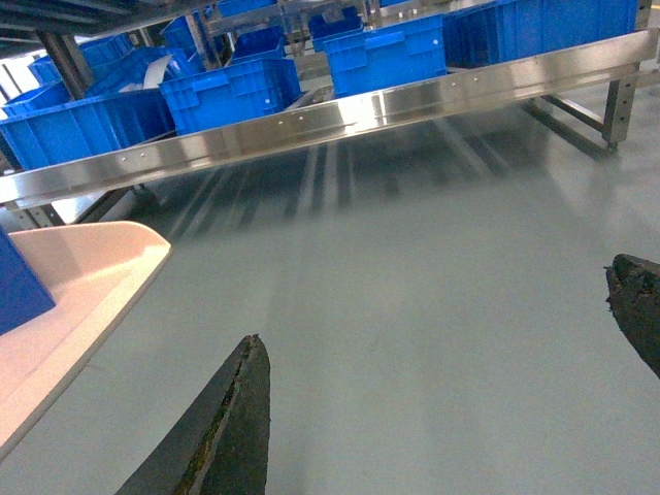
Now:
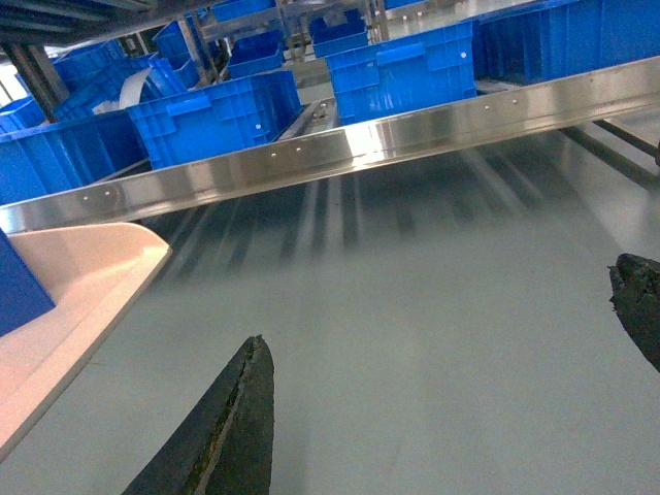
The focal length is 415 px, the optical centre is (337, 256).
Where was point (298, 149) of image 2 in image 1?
[301, 117]
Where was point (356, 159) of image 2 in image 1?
[348, 127]
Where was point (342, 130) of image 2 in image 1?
[337, 102]
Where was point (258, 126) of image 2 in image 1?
[267, 100]
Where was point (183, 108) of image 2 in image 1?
[205, 85]
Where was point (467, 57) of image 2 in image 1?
[438, 43]
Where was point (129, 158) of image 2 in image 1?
[154, 130]
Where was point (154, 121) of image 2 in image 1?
[181, 95]
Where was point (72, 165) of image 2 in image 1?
[113, 132]
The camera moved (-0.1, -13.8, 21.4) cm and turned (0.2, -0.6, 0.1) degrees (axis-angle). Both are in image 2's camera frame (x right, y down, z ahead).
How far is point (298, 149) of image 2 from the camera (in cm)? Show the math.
In image 1: (301, 117)
Lens distortion: small
Without the rotation = (301, 117) rotated by (-0.2, 0.6, -0.1) degrees = (305, 119)
Shift in y = 119 - 149 = -30 px
Pixels from centre = 119 - 256 = -137 px
Depth = (focal length · move down - pixels from centre · move ahead) / shift = (415 · (-13.8) - (-137) · 21.4) / (-30) = (-5727 - (-2931.8)) / (-30) = -2795.2 / (-30) = 93.2 cm
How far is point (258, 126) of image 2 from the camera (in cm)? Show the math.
In image 1: (267, 100)
Lens distortion: small
Without the rotation = (267, 100) rotated by (-0.2, 0.6, -0.1) degrees = (271, 102)
Shift in y = 102 - 126 = -24 px
Pixels from centre = 102 - 256 = -154 px
Depth = (focal length · move down - pixels from centre · move ahead) / shift = (415 · (-13.8) - (-154) · 21.4) / (-24) = (-5727 - (-3295.6)) / (-24) = -2431.4 / (-24) = 101.3 cm
